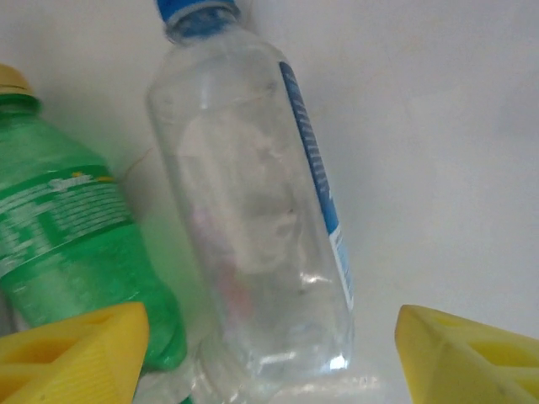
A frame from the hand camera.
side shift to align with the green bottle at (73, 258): 3.0 inches to the left
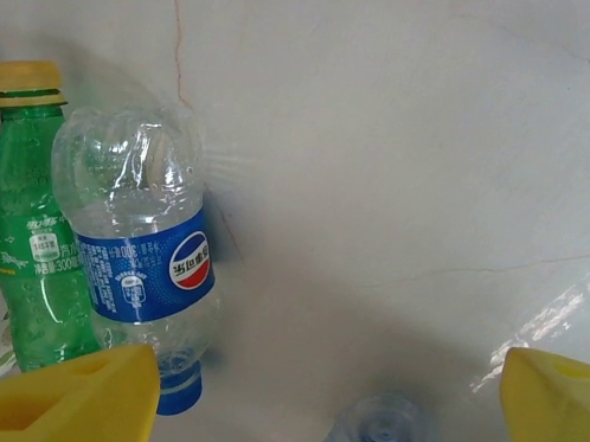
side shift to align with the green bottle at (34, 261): 5.3 inches to the left
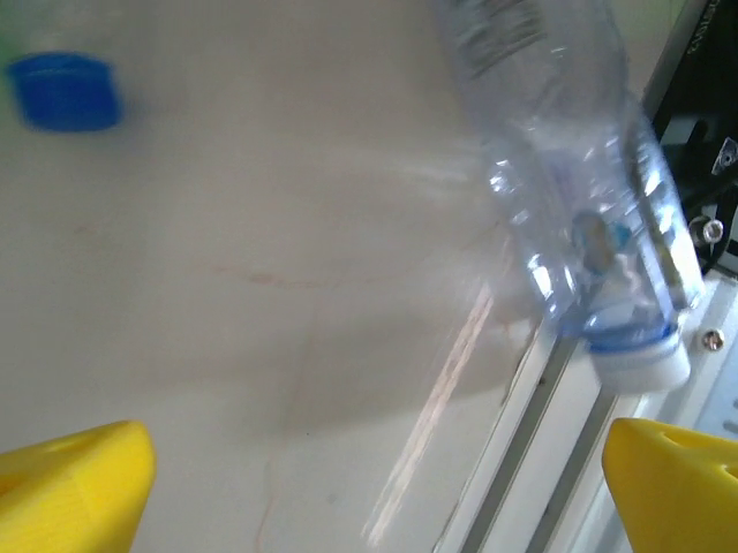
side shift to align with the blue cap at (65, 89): 3.9 inches to the left
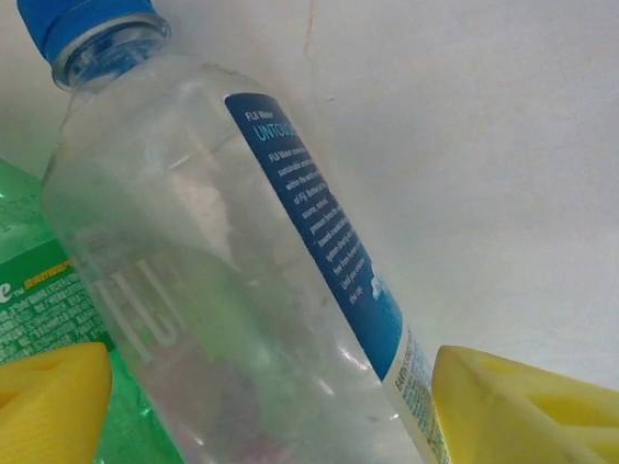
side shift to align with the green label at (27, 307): 2.2 inches to the left
